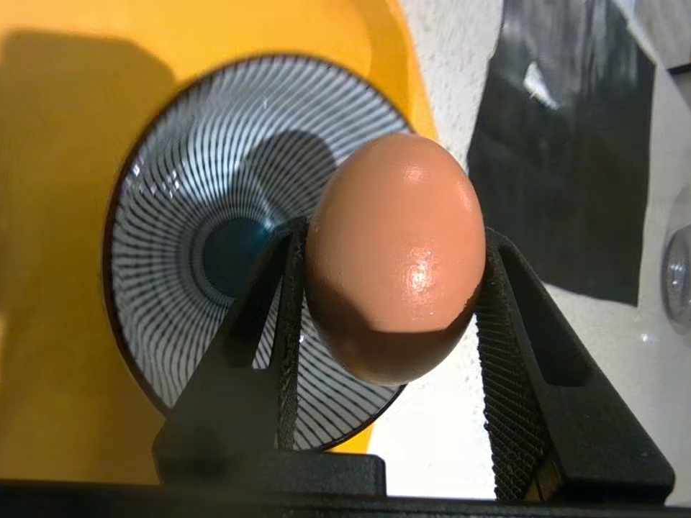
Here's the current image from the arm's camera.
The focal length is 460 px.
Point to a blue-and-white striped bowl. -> column 199, row 238
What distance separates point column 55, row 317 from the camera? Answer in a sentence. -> Judging by eye, point column 55, row 317 is 14.1 cm from the camera.
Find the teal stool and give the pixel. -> This photo doesn't show any teal stool.
